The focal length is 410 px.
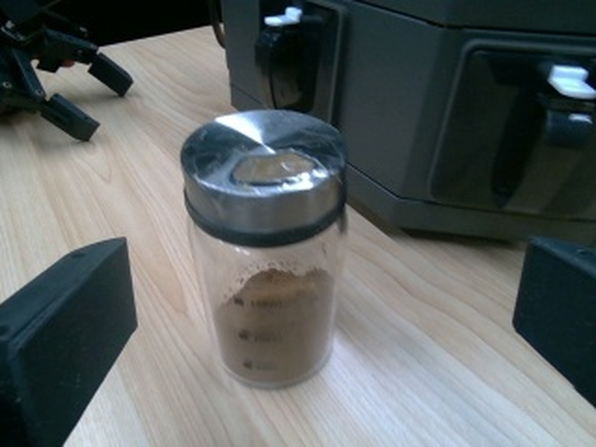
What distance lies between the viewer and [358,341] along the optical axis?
195 millimetres

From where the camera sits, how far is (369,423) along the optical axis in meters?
0.165

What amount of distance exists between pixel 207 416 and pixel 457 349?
0.389ft

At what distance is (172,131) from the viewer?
0.360 metres

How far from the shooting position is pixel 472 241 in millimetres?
257

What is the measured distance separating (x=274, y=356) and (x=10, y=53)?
33.1 centimetres

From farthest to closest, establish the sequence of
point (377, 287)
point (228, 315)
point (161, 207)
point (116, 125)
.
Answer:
point (116, 125) > point (161, 207) > point (377, 287) > point (228, 315)

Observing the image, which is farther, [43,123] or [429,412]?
[43,123]

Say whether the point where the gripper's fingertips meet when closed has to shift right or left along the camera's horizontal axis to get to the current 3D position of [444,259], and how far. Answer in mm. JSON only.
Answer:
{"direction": "right", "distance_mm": 81}

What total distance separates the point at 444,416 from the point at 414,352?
0.031 metres

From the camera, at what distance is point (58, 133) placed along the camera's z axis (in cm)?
35.3

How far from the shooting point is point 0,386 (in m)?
0.053

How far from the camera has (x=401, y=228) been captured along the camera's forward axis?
26.2 centimetres

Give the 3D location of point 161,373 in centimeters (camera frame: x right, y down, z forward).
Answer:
(-6.2, 6.7, 17.9)

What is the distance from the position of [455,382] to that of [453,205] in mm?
95

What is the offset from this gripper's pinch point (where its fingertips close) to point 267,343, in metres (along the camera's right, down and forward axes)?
(-0.017, 0.039, 0.039)

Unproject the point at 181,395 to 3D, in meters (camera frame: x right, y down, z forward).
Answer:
(-0.050, 0.074, 0.172)

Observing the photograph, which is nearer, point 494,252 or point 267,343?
point 267,343

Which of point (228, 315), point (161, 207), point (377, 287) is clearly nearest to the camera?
point (228, 315)

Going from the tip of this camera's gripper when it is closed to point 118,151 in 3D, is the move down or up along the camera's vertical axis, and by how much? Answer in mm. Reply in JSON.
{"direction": "up", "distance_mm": 66}

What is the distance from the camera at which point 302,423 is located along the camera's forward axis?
16.4 centimetres

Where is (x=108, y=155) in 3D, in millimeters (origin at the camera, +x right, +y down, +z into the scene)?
(-155, -56, 325)

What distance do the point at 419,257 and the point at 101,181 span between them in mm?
232

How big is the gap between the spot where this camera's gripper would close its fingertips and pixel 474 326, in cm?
13.3

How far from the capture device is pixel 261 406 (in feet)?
0.554

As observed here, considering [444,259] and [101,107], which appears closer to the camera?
[444,259]

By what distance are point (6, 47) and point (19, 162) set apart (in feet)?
0.308
